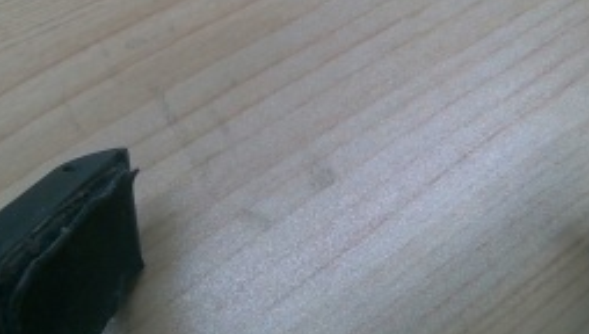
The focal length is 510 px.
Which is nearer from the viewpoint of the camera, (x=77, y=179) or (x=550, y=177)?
(x=77, y=179)

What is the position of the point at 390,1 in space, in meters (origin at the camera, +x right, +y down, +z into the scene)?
(0.025, -0.042, 0.126)

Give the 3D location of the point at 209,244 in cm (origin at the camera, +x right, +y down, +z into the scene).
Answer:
(-1.7, 1.6, 10.3)

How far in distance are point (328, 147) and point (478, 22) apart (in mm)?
51

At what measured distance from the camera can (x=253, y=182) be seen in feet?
0.35

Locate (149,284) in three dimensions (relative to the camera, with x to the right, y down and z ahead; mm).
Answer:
(-28, 23, 101)

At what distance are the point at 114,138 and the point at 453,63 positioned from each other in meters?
0.08

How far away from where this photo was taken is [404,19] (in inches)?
4.85

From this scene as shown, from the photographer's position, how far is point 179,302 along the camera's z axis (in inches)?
3.89

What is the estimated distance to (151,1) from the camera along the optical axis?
0.423ft

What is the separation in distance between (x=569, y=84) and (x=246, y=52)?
0.251 ft

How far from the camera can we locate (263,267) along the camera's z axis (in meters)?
0.10

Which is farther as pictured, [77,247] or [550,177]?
[550,177]

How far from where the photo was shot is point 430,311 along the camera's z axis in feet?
0.31

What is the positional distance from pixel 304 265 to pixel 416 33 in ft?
0.21

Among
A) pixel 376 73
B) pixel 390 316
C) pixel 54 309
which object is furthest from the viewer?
pixel 376 73

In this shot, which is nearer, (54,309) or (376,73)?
(54,309)

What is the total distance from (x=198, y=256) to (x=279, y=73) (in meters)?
0.05

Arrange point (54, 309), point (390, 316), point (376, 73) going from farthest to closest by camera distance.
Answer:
point (376, 73) → point (390, 316) → point (54, 309)

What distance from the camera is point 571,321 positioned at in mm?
94

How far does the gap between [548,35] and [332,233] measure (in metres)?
0.07

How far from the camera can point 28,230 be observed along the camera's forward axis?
6.3 cm

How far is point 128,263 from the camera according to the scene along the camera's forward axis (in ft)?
0.29
